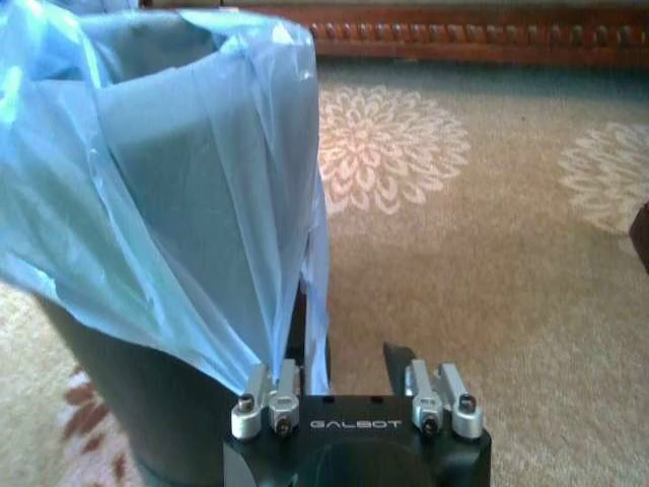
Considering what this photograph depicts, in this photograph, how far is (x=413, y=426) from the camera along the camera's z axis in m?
0.12

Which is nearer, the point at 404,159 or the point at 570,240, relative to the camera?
the point at 570,240

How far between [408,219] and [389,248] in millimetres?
65

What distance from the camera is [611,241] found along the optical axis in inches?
18.62

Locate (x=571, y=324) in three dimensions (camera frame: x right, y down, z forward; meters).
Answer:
(0.294, 0.068, 0.394)

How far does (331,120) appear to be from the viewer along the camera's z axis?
2.558 ft

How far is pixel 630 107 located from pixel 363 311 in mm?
741

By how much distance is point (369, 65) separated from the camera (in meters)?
0.98

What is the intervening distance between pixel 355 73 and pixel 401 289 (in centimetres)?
66.1

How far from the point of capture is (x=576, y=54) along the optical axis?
2.193 ft

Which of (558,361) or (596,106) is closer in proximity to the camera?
(558,361)

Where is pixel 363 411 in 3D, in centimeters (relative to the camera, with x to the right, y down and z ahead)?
(1.4, 4.8, 13.1)

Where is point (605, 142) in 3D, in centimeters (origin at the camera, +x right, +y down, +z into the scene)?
(54.2, -15.6, 63.6)

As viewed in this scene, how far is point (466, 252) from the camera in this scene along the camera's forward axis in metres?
0.48

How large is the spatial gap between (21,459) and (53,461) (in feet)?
0.11

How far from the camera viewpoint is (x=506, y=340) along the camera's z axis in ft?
1.27

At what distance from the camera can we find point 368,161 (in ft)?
2.15

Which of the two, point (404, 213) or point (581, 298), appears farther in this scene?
point (404, 213)

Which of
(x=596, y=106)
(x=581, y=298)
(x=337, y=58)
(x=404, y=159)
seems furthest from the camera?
(x=337, y=58)

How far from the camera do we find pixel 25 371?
401mm

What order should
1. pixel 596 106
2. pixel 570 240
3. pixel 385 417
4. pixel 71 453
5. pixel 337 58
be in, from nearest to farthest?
pixel 385 417
pixel 71 453
pixel 570 240
pixel 596 106
pixel 337 58

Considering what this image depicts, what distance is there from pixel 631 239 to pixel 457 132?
33.3 centimetres

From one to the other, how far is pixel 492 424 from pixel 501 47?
62.0cm
